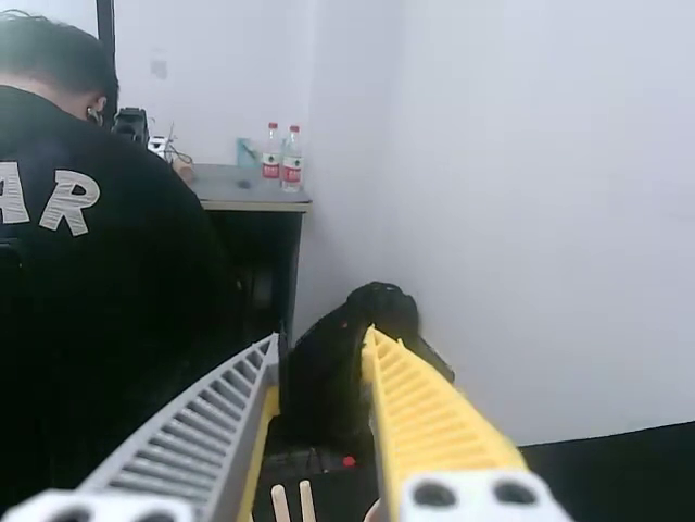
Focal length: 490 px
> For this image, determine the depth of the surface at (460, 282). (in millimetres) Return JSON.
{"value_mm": 1009}
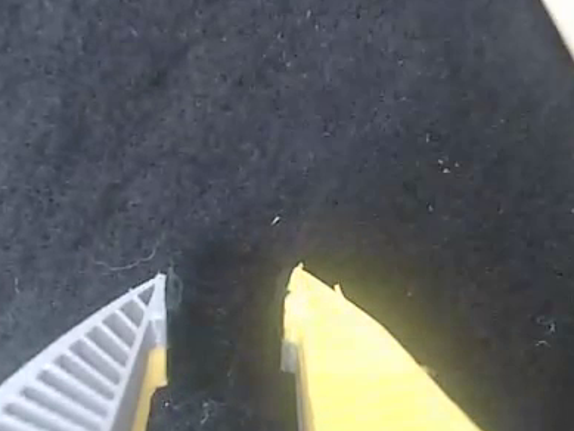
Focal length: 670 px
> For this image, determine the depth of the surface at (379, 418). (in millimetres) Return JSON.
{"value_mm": 92}
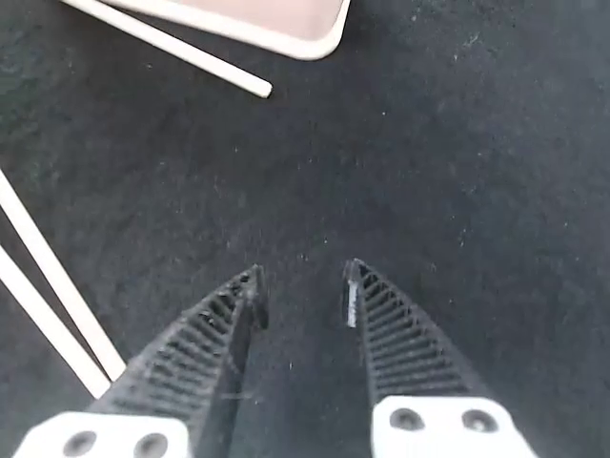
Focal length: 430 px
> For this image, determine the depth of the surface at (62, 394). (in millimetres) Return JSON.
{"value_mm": 147}
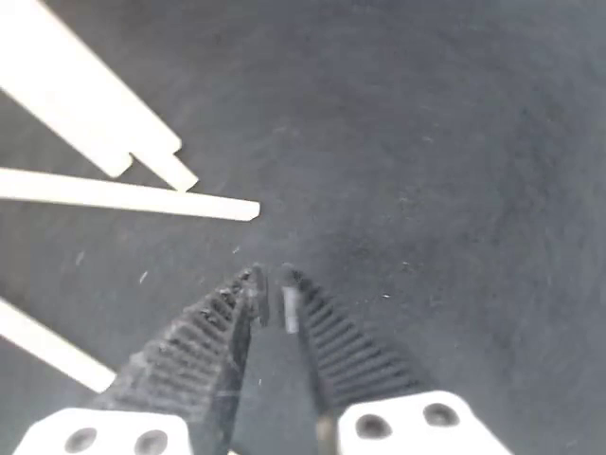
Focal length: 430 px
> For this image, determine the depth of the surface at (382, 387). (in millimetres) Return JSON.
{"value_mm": 86}
